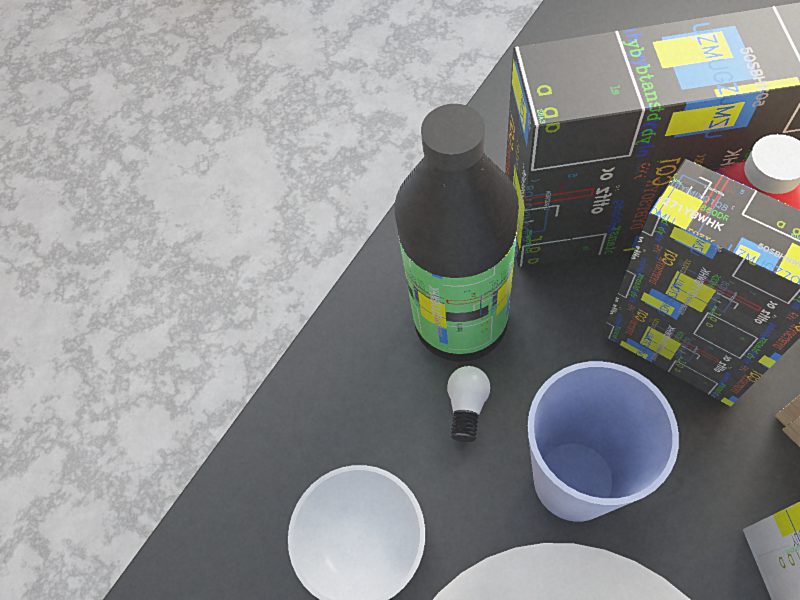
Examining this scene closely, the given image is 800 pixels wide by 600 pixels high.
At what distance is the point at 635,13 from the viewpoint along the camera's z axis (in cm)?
64.1

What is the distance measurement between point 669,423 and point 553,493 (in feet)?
0.233

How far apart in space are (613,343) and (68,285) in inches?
54.34

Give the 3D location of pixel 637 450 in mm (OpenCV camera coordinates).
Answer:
(135, 86, 412)

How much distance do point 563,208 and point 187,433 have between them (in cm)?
110.6

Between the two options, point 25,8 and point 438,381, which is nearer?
point 438,381

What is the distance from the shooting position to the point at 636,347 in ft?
1.616

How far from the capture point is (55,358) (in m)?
1.498

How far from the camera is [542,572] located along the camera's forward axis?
1.406ft

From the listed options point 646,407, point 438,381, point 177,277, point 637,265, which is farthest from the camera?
point 177,277

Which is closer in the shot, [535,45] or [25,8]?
[535,45]

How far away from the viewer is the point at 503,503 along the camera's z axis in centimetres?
46.5

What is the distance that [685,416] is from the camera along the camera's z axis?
0.479 m

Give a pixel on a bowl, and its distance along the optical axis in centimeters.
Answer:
[356,535], 46.1 centimeters

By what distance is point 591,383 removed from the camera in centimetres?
39.7

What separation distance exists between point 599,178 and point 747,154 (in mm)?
91

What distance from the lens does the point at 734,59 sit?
0.405m

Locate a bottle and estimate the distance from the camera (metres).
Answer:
[457,237], 0.372 metres

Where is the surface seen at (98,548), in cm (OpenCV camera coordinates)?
(-54.9, 45.2, 131.6)
